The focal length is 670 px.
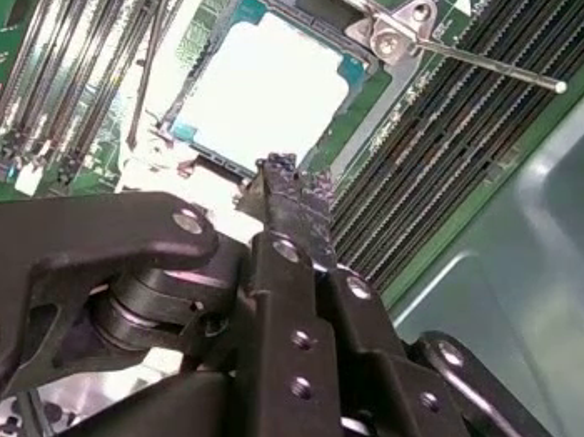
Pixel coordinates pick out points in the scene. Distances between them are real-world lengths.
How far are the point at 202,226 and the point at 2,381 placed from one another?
0.174 ft

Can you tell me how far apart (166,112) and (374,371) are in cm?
14.5

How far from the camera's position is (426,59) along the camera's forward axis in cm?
22.0

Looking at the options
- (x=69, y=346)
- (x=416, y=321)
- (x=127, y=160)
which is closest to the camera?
(x=69, y=346)

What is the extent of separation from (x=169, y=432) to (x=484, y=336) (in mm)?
166

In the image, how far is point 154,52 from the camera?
213 millimetres

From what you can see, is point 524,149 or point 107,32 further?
point 524,149

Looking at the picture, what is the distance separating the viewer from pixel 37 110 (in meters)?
0.219

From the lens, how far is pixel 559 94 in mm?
227

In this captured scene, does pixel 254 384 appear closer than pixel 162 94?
Yes

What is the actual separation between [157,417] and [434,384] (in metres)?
0.046

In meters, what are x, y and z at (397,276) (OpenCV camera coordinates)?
(0.041, 0.023, 0.262)

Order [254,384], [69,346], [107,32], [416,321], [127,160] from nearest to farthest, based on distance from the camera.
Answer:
[254,384], [69,346], [107,32], [127,160], [416,321]

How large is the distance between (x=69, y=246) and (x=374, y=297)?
0.063 metres

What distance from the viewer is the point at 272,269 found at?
0.111 m

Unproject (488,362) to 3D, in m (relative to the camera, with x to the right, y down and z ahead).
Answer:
(0.061, 0.045, 0.212)

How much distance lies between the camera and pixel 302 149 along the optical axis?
0.226 m

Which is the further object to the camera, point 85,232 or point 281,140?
point 281,140

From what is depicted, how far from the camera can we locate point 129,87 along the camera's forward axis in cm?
21.8

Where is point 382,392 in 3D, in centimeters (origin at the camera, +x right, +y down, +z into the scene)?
(1.3, 2.5, 9.6)

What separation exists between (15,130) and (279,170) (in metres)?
0.109

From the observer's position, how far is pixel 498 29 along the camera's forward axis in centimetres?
21.5

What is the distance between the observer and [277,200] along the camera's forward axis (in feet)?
0.491
